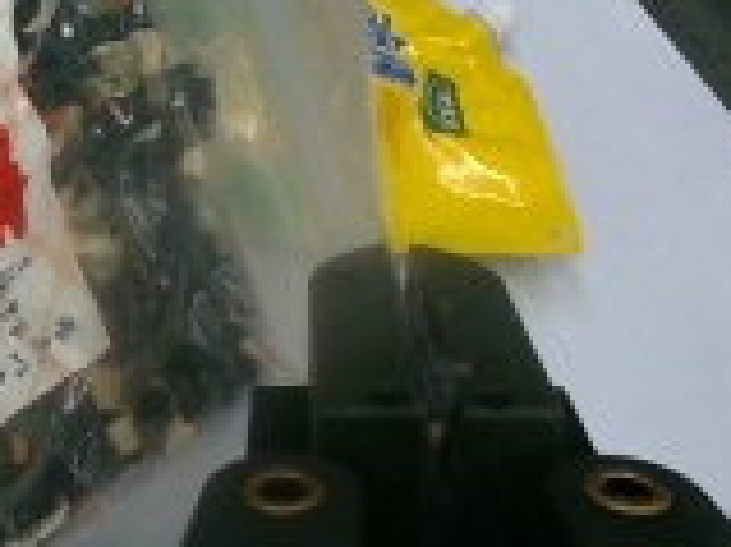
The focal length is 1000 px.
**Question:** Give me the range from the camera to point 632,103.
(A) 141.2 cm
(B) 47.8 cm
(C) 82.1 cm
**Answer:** (B)

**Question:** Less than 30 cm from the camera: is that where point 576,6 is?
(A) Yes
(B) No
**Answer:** (B)

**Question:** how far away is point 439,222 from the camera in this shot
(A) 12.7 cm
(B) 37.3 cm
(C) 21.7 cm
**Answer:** (B)

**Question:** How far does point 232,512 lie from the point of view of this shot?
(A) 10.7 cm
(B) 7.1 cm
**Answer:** (B)

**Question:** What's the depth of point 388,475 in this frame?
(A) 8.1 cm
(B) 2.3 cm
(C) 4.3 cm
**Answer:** (A)

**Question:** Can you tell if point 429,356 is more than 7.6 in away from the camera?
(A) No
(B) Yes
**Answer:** (A)

